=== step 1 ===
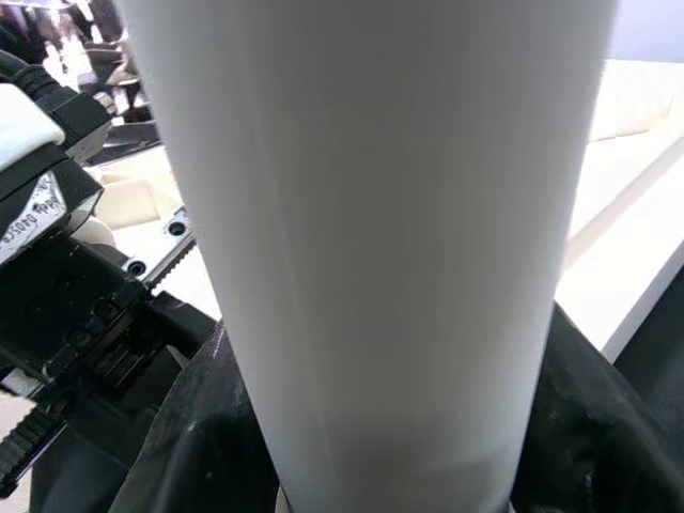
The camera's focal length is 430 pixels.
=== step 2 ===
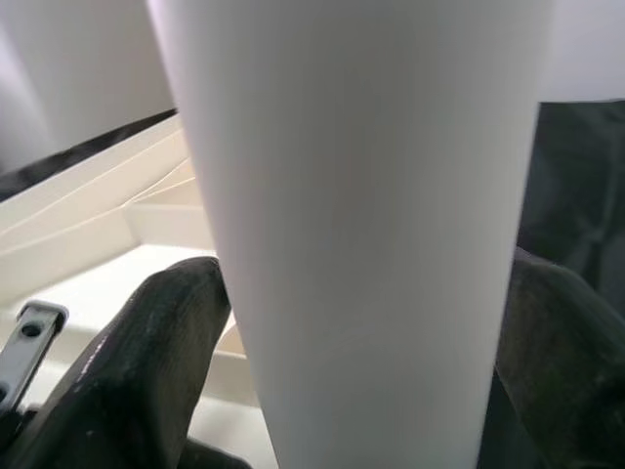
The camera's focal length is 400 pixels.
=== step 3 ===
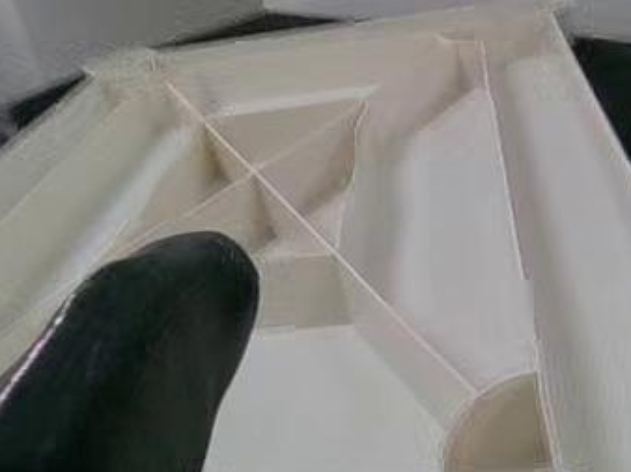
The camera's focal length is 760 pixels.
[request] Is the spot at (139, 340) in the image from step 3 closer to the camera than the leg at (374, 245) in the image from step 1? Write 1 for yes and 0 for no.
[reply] 0
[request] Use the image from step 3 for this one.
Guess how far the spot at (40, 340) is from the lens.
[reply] 7.6 cm
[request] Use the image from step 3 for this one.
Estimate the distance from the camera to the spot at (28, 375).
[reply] 6.8 cm
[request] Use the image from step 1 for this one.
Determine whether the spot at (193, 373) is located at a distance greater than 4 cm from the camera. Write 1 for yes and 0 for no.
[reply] 1
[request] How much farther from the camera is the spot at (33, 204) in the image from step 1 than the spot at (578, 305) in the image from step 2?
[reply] 3.6 cm
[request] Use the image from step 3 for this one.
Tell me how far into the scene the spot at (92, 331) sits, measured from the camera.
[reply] 7.2 cm
